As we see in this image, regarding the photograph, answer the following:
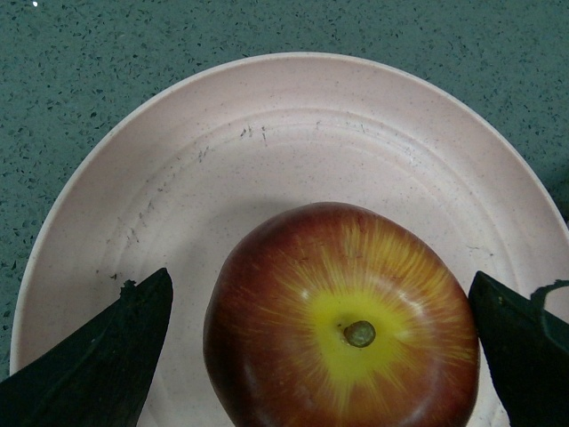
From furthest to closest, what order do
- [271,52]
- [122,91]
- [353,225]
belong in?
1. [271,52]
2. [122,91]
3. [353,225]

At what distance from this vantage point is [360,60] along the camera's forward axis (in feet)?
0.530

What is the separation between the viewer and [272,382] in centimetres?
8.1

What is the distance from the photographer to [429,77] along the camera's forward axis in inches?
8.08

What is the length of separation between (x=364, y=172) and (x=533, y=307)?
103 mm

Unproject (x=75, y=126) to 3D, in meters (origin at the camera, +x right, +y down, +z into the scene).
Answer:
(-0.095, -0.042, 0.160)

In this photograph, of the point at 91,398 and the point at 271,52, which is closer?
the point at 91,398

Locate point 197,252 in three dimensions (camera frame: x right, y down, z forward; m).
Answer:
(-0.037, 0.014, 0.151)

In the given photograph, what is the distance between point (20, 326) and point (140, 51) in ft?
0.444

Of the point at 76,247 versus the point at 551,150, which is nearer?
the point at 76,247

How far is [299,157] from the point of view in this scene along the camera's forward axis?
0.170 metres

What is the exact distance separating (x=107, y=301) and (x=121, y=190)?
4.4 cm

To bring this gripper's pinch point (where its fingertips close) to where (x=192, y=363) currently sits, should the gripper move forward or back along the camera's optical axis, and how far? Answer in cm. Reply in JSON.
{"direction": "forward", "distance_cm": 3.7}

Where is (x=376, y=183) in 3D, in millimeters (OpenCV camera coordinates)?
(46, -17, 175)

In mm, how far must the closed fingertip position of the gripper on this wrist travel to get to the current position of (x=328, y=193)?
75

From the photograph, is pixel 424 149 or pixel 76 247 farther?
pixel 424 149

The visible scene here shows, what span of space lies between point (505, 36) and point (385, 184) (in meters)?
0.145

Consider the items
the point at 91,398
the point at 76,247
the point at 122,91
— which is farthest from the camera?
the point at 122,91

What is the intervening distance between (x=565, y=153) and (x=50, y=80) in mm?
280

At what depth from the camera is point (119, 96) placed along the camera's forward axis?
0.552 ft

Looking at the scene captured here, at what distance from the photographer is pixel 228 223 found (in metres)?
0.157

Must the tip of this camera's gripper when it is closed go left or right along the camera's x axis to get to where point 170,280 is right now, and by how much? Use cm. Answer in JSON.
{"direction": "left", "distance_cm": 4.2}

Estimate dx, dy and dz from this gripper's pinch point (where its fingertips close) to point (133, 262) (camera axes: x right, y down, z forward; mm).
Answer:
(-71, -1, 42)

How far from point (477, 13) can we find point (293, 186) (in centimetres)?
17.9

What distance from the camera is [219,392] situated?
0.089m

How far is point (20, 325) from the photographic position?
0.375 ft

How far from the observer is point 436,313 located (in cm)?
8.7
